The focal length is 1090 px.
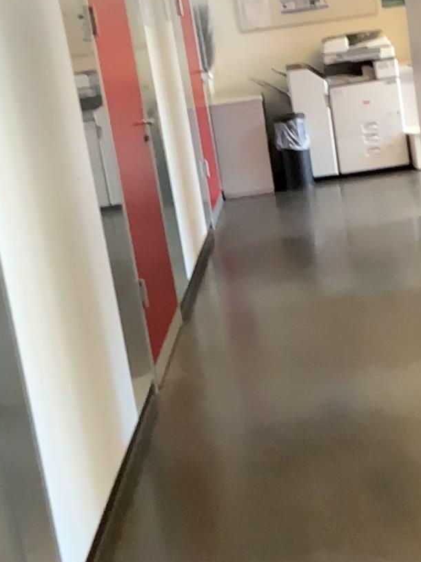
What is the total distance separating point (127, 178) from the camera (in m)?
4.63

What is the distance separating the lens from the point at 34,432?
116 inches

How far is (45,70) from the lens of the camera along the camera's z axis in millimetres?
3424

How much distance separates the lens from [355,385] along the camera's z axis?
436cm

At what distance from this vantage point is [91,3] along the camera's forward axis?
4.41 m

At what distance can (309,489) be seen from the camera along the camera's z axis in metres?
3.56
